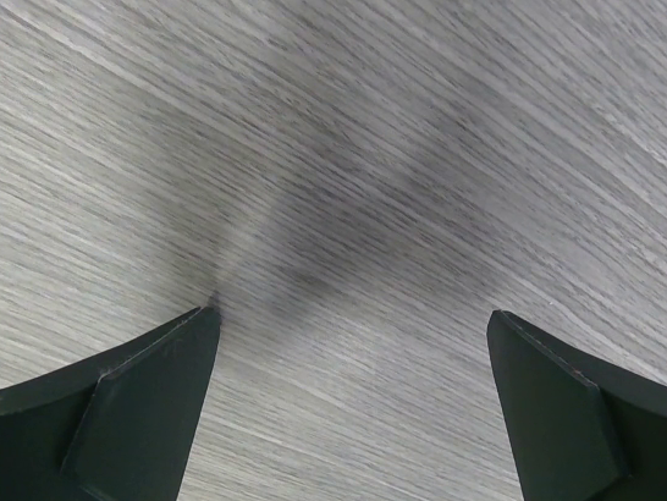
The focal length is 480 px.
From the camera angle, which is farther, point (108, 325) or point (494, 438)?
point (494, 438)

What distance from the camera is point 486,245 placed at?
0.152 metres

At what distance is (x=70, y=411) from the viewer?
0.254ft

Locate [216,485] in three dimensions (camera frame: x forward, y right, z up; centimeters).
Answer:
(18.3, -4.5, -9.0)

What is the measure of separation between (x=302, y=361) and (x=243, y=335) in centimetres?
2.2

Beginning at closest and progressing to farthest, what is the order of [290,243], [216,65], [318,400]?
[216,65], [290,243], [318,400]

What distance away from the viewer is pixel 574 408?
0.088 m

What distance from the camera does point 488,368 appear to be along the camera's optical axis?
0.172 m

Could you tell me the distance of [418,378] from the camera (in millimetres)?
171

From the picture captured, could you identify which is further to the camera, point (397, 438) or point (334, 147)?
point (397, 438)

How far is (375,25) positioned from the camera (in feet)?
0.412

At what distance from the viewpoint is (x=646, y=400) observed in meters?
0.074

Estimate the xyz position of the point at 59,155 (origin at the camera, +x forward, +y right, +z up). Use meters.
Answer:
(0.133, -0.074, 0.026)

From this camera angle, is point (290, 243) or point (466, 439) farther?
point (466, 439)

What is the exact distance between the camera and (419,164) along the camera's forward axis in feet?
0.461

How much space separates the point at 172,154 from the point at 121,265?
0.038 meters

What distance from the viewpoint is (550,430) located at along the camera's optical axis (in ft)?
0.323

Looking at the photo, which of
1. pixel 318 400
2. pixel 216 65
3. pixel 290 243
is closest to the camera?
pixel 216 65

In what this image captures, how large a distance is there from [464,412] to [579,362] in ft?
0.303

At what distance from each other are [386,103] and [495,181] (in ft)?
0.136

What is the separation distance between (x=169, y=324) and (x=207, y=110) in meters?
0.058

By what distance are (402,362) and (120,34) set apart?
0.425ft

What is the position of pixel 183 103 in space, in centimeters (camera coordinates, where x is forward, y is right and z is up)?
(13.0, -4.0, 3.9)
